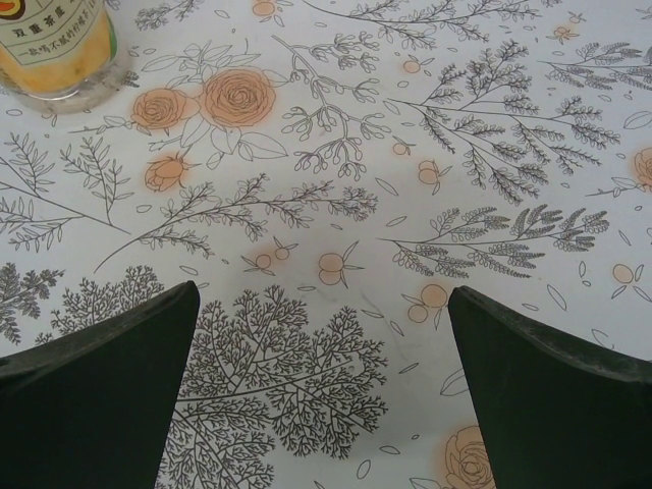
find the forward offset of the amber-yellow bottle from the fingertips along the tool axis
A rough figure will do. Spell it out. Ten centimetres
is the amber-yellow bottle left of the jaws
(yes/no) Yes
